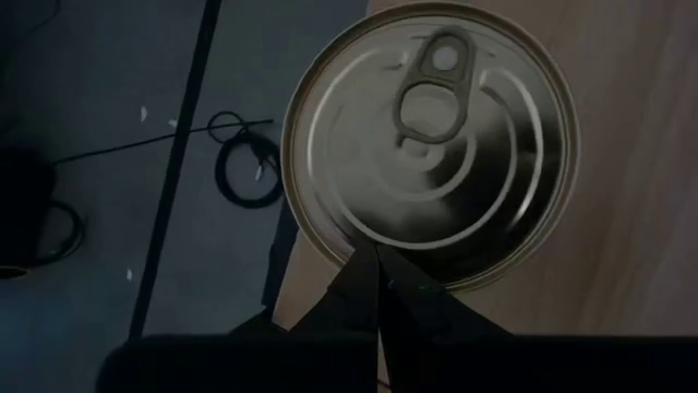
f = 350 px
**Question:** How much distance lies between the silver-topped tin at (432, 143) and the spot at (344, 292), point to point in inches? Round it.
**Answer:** about 3 in

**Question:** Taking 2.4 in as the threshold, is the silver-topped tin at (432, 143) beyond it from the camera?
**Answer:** yes

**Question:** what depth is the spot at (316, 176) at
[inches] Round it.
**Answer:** about 5 in

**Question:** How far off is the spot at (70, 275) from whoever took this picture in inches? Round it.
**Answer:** about 67 in

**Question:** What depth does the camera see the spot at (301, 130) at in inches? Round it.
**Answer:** about 5 in

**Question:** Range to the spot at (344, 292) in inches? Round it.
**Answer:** about 3 in

